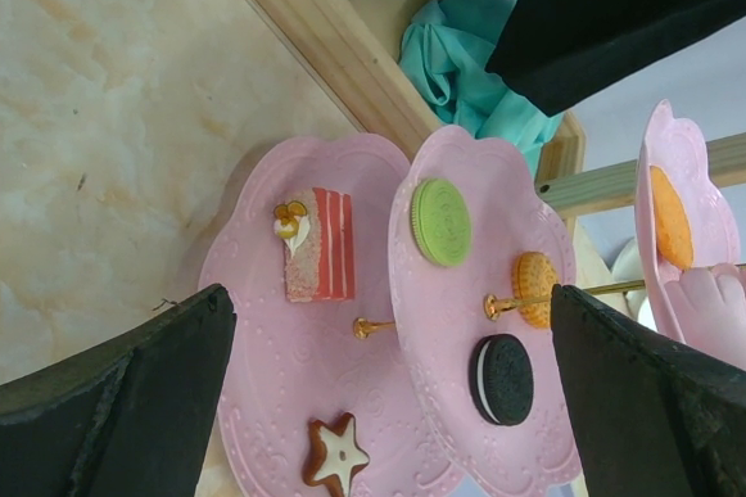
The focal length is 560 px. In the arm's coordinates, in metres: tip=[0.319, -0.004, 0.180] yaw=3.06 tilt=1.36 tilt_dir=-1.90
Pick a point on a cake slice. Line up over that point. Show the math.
Cake slice: at (315, 231)
Going straight down, the gripper lands at: (116, 353)
Offset right in the picture ≈ 0.085 m
Offset up in the picture ≈ 0.075 m
Picture right, in the arm's axes = (cos(yaw), sin(yaw)) = (cos(3.06), sin(3.06)) = (-0.997, 0.082)
Picture up, in the arm's axes = (-sin(yaw), cos(yaw)) = (-0.082, -0.997)
Move = offset right × picture right + offset up × picture up = 0.085 × (-0.997, 0.082) + 0.075 × (-0.082, -0.997) = (-0.091, -0.068) m
Target = tip + move = (0.319, -0.004) + (-0.091, -0.068) = (0.228, -0.072) m
Distance to move = √((-0.091)² + (-0.068)²) = 0.114 m
Lined up to begin with (within 0.02 m)? 0.114 ≥ 0.02, so no
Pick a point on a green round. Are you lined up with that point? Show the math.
Green round: at (439, 211)
Going straight down, the gripper lands at: (116, 353)
Offset right in the picture ≈ 0.099 m
Offset up in the picture ≈ 0.070 m
Picture right, in the arm's axes = (cos(yaw), sin(yaw)) = (cos(3.06), sin(3.06)) = (-0.997, 0.082)
Picture up, in the arm's axes = (-sin(yaw), cos(yaw)) = (-0.082, -0.997)
Move = offset right × picture right + offset up × picture up = 0.099 × (-0.997, 0.082) + 0.070 × (-0.082, -0.997) = (-0.104, -0.062) m
Target = tip + move = (0.319, -0.004) + (-0.104, -0.062) = (0.215, -0.066) m
Distance to move = √((-0.104)² + (-0.062)²) = 0.121 m
Lined up (within 0.02 m)? 0.121 ≥ 0.02, so no
